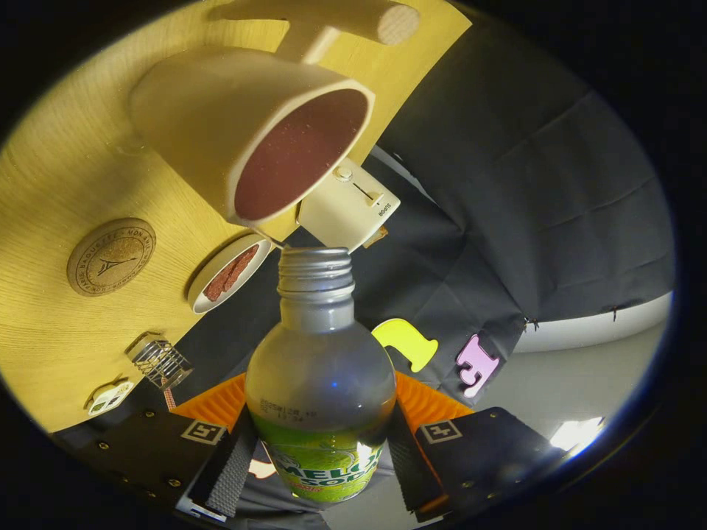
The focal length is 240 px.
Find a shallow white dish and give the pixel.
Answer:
[227,274]

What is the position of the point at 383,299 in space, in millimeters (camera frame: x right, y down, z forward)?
(105, 134, 822)

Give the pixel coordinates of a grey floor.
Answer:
(578,383)

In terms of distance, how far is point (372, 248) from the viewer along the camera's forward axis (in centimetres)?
84.9

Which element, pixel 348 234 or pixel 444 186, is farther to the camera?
pixel 444 186

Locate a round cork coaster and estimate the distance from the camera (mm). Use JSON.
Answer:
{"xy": [112, 257], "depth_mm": 124}

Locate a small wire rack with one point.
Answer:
(160,362)

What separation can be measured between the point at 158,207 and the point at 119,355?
1.056ft

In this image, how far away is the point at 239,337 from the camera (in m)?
0.624

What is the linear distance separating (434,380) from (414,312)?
350 millimetres

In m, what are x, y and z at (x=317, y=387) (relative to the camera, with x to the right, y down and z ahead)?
(-0.011, 0.049, 0.073)

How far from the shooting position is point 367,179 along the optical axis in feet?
1.367

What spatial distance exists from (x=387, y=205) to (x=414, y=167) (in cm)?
66.9

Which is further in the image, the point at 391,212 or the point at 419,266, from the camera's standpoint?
the point at 419,266

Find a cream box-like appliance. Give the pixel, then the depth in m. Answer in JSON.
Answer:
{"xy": [348, 207], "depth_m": 0.399}

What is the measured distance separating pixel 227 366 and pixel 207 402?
2.166 feet

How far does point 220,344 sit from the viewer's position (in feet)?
1.963

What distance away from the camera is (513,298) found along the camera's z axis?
1114 mm

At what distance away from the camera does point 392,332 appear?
0.808 m

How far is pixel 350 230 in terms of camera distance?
421 millimetres

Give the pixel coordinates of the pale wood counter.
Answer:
[34, 243]

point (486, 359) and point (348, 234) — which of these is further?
point (486, 359)

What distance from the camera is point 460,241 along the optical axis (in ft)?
3.362
